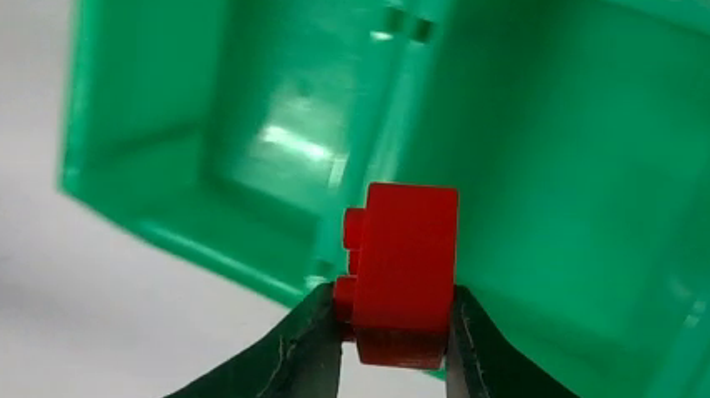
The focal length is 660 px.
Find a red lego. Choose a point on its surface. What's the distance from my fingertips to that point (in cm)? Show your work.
Where the fingertips would meet: pixel (393, 299), depth ~ 14.9 cm
Red lego: pixel (394, 295), depth ~ 13.4 cm
Forward = object depth - fingertip depth = 13.4 - 14.9 = -1.5 cm
Right of the fingertips ~ 0.1 cm
Down from the fingertips ~ -0.3 cm
Straight-line distance = sqrt(forward**2 + right**2 + down**2) = sqrt((-1.5)**2 + 0.1**2 + (-0.3)**2) = 1.5 cm
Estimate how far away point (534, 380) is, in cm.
9.0
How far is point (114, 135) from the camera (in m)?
0.261
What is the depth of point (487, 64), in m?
0.258
